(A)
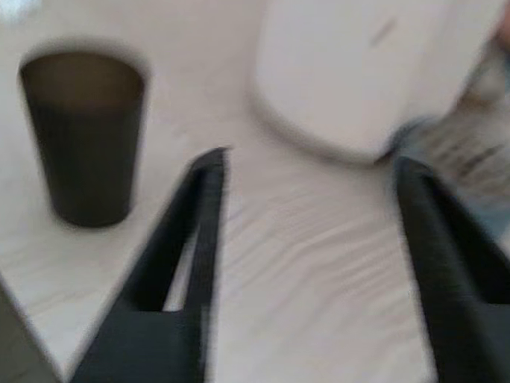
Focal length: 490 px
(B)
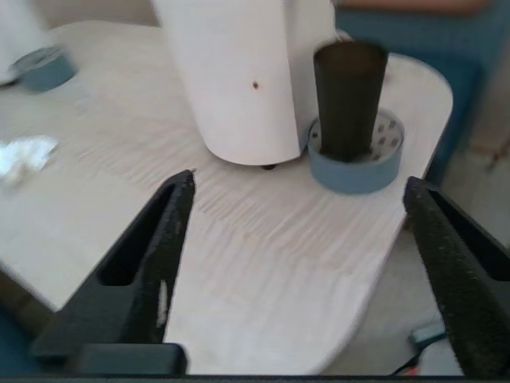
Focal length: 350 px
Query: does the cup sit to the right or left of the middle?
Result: right
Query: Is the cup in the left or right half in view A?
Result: left
